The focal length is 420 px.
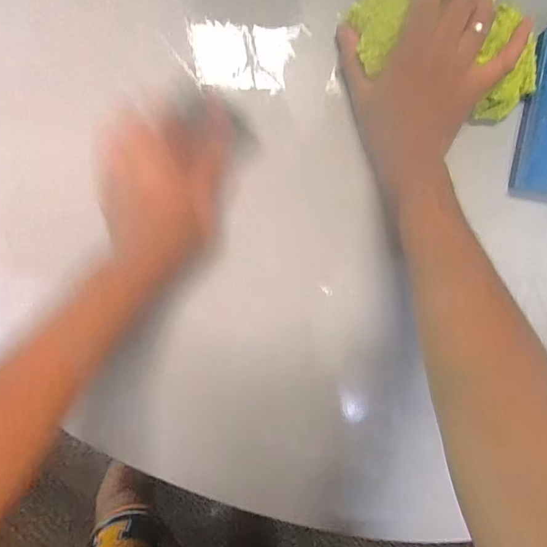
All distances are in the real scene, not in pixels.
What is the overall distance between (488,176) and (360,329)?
0.633 feet

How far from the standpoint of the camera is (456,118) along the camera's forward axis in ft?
1.125

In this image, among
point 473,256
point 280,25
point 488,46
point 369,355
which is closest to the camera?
point 473,256

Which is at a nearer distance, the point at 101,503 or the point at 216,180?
the point at 216,180

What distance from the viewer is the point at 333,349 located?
429mm

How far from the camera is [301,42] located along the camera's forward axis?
1.225ft

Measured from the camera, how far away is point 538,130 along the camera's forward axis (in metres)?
0.367

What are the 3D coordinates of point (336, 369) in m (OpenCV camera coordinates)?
(0.067, 0.101, 0.441)

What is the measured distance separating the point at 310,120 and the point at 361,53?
0.226ft

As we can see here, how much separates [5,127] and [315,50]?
28.5cm

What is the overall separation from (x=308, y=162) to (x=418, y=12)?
0.144 meters

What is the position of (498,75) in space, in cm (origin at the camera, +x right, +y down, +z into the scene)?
(18.3, -16.0, 33.4)

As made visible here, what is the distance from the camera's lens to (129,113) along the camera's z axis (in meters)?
0.324

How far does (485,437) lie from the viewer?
238 mm

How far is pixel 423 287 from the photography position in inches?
12.11

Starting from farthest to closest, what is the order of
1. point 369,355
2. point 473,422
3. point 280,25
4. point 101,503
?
point 101,503 > point 369,355 > point 280,25 > point 473,422

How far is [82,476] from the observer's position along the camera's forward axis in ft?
3.950

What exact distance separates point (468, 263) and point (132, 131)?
27.2cm

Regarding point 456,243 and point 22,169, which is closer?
point 456,243

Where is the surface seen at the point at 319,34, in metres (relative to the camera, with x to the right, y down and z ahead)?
(0.042, -0.212, 0.370)

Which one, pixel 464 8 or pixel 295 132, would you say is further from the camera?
pixel 295 132

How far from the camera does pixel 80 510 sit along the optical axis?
1181 mm

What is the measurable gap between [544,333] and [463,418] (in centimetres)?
24.2
